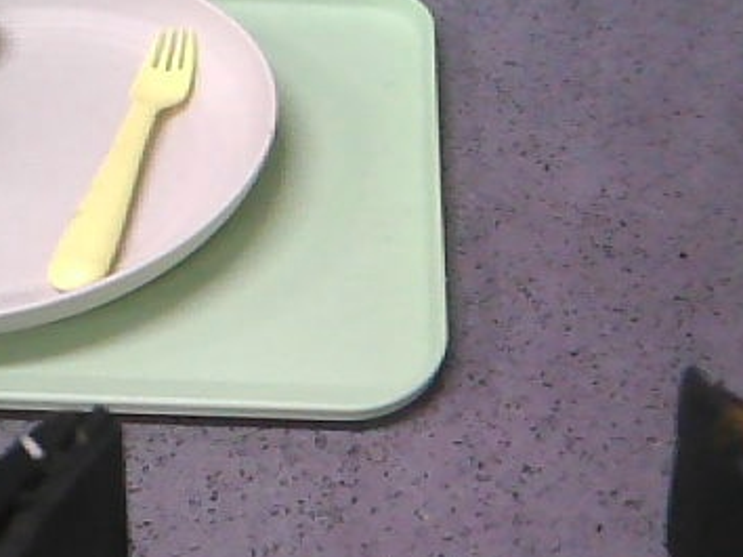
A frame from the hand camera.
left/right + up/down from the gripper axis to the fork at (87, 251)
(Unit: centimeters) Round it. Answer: It's 11 centimeters left and 9 centimeters down.
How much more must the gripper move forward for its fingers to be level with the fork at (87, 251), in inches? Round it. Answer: The fork at (87, 251): 10 inches.
